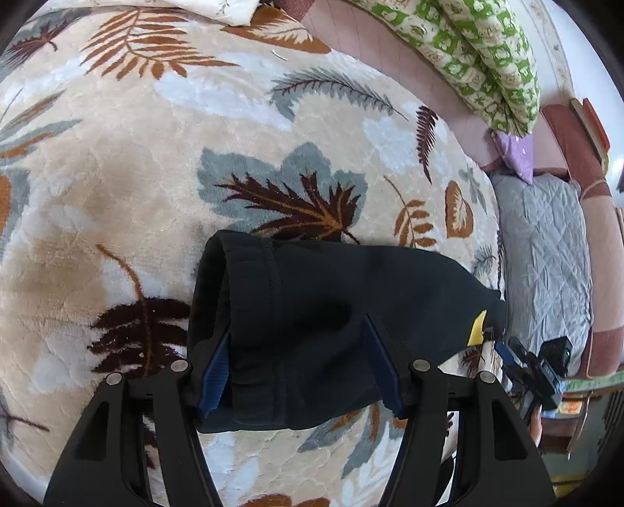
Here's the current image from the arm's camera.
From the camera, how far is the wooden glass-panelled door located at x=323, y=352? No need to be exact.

Not visible.

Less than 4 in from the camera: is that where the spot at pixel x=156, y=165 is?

No.

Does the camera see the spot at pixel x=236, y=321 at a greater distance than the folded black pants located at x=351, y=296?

No.

